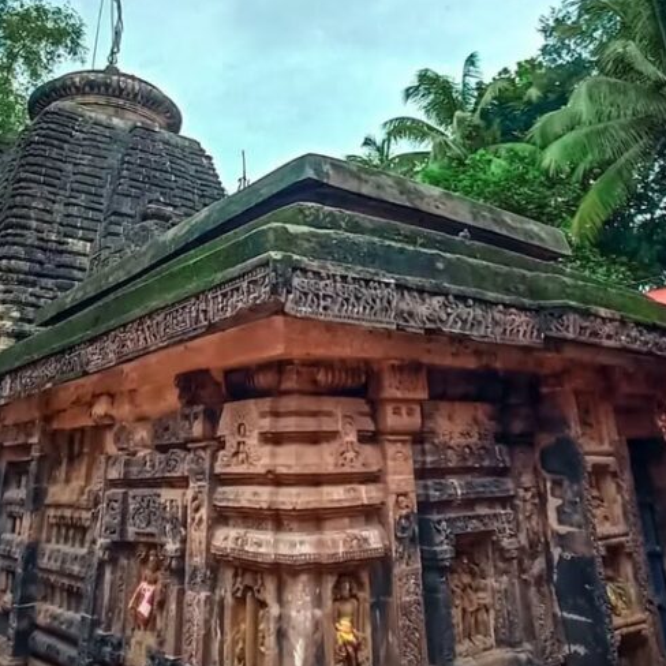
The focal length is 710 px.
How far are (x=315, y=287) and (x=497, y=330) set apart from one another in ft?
4.03

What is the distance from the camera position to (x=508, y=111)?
23046 mm

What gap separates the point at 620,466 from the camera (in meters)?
5.11

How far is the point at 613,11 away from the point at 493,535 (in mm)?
17759

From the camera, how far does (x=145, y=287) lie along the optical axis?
391 cm

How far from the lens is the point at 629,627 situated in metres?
4.85

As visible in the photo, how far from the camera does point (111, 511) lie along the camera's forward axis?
5130 mm

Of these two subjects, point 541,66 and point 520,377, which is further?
point 541,66

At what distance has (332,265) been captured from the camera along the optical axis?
301cm

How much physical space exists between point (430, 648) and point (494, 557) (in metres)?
0.74

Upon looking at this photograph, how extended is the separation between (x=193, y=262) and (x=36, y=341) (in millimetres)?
2463

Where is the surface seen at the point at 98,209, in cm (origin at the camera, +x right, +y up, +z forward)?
(-408, 218, 1204)

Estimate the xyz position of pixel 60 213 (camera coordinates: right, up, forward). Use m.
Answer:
(-4.56, 2.03, 11.59)

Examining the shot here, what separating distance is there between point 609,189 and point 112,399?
1427cm

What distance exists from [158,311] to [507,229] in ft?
11.2

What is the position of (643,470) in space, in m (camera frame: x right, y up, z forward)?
(2.63, -1.13, 6.19)

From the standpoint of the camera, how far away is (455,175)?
17225 mm

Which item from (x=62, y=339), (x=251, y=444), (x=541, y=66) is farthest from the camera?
(x=541, y=66)

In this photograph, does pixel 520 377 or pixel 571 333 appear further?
pixel 520 377

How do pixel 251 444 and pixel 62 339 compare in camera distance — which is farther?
pixel 62 339

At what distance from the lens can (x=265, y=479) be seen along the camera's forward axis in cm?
369

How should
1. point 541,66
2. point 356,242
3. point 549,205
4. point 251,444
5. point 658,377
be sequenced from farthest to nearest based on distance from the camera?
point 541,66 > point 549,205 > point 658,377 > point 251,444 > point 356,242

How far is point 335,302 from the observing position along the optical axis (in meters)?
2.99
